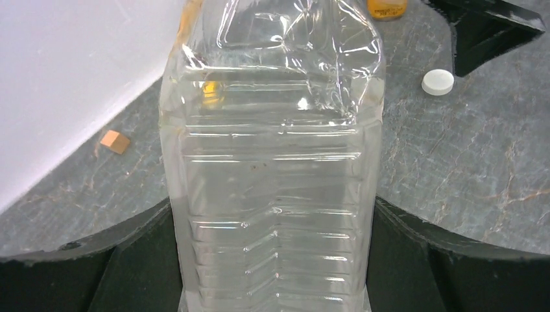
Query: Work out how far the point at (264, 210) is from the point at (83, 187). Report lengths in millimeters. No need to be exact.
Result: 516 mm.
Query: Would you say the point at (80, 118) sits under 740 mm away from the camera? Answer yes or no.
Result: Yes.
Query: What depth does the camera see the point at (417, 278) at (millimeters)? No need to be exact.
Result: 80 mm.
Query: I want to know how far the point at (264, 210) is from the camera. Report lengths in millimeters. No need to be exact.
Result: 107 mm.
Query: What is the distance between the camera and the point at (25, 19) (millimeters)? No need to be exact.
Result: 431 mm.
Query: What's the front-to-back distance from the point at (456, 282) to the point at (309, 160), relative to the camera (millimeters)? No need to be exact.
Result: 41 mm.
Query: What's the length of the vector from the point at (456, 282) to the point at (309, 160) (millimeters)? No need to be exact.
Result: 57 mm.
